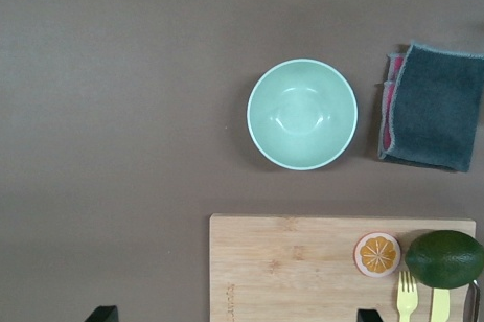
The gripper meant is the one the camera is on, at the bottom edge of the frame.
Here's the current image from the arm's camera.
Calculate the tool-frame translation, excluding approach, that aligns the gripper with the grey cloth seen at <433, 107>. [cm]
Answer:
The gripper should go 20.7cm right and 9.9cm up.
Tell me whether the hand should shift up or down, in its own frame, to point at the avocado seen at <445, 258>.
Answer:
To aim directly at the avocado seen at <445, 258>, the end effector must shift, in its own frame, down.
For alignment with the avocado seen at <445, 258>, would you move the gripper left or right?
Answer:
The avocado seen at <445, 258>? right.
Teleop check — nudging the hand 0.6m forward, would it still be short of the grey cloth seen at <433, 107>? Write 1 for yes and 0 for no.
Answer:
0
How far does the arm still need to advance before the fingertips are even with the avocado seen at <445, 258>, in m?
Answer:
0.272m or so.
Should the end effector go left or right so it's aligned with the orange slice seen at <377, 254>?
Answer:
Right.
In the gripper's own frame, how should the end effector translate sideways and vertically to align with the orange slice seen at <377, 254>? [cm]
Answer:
It's 14.9cm right and 8.0cm down.
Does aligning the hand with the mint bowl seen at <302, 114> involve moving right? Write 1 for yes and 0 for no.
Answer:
1
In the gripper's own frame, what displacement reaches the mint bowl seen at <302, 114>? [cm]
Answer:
It's 5.5cm right, 9.1cm up and 32.6cm forward in the gripper's frame.
